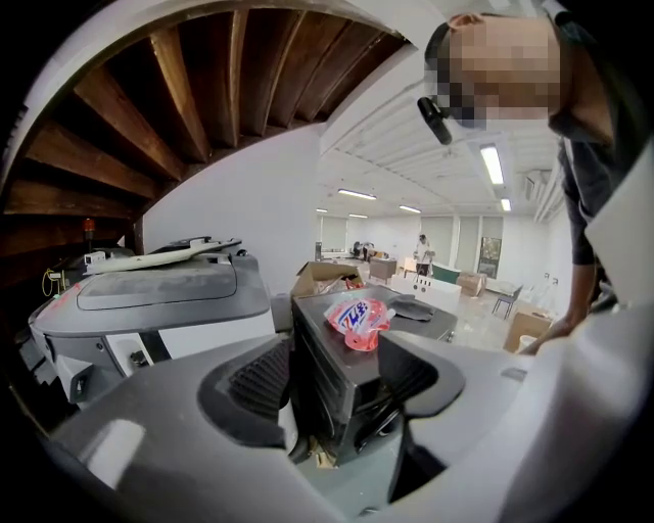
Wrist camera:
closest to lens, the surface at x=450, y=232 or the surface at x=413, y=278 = The surface at x=413, y=278.
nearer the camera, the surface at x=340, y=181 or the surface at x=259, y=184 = The surface at x=259, y=184.
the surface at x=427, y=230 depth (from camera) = 514 cm.
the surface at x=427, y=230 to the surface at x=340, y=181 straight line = 379 cm.
